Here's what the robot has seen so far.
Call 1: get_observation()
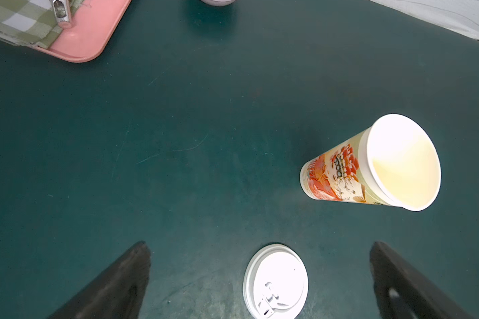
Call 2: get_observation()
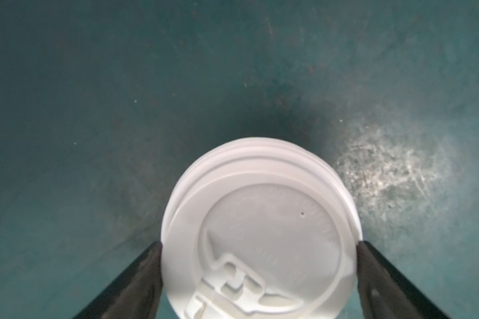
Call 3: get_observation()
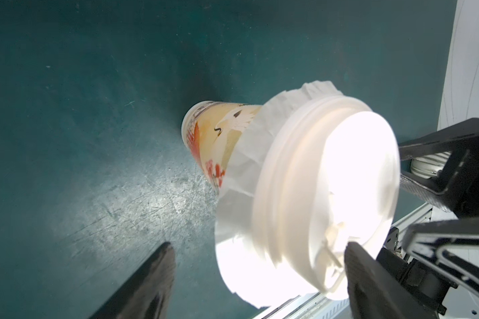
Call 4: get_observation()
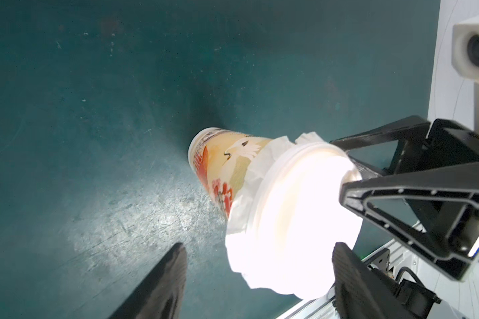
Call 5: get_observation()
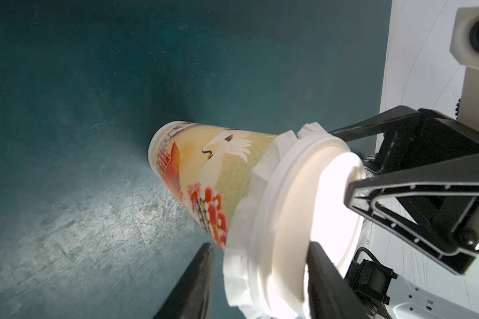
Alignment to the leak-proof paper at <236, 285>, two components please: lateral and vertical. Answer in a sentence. The planar move that aligns the end effector with the leak-proof paper at <236, 285> is 0.010 m to the left and 0.012 m down.
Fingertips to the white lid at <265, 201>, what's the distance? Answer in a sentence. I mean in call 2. Measured from the fingertips, the white lid at <265, 201> is 0.032 m away.
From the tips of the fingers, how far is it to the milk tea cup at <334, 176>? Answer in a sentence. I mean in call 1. The distance separating the milk tea cup at <334, 176> from the fingertips is 0.192 m.
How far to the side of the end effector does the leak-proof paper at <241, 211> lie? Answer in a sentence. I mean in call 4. The left-right offset of the leak-proof paper at <241, 211> with respect to the end effector is 0.010 m to the left.
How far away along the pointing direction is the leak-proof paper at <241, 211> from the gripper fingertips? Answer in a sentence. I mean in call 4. The forward distance from the fingertips along the approach axis to the leak-proof paper at <241, 211> is 0.029 m.
